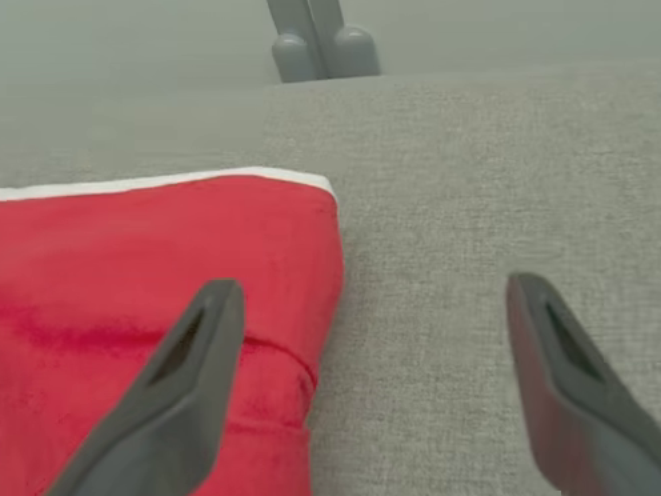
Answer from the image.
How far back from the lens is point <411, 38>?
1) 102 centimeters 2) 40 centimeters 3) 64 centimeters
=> 3)
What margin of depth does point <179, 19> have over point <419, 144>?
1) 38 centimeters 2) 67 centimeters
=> 1)
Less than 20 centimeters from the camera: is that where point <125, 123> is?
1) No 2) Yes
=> 1)
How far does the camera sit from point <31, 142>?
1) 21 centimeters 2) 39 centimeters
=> 2)
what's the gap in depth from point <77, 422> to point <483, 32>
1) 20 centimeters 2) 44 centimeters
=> 2)
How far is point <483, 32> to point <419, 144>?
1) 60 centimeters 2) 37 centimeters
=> 2)
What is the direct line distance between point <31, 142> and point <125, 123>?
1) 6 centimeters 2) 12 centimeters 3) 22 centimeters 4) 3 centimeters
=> 1)
